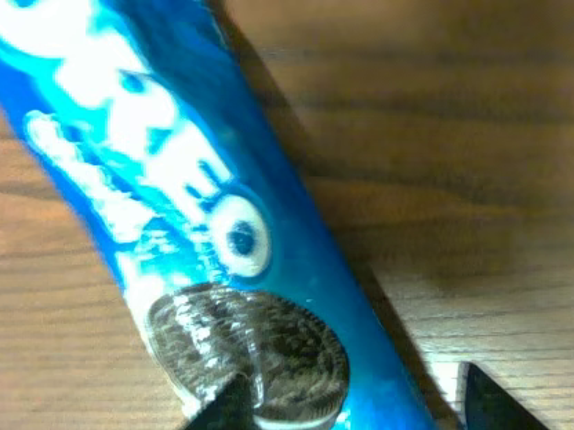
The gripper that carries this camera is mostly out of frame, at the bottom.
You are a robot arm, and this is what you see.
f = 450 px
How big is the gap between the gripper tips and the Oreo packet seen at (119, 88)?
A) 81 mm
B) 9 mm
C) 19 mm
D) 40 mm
A
